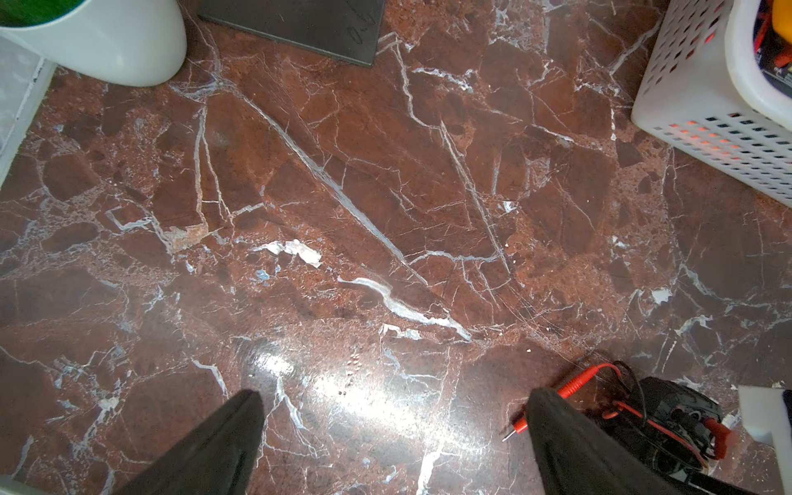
Prompt: how far from the red probe @ (573, 385) are the gripper tips right now
Give it in centimeters.
Response: 23

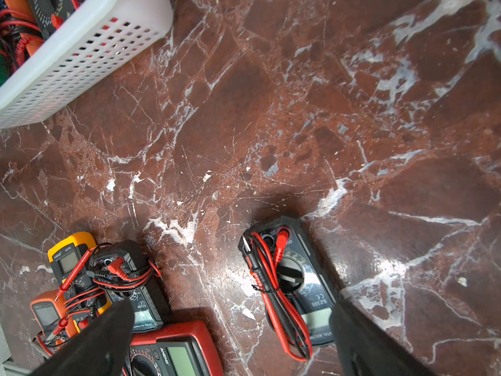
Prompt: how far from the red multimeter @ (177, 350) are the gripper tips right now
Give it in centimeters.
Response: 23

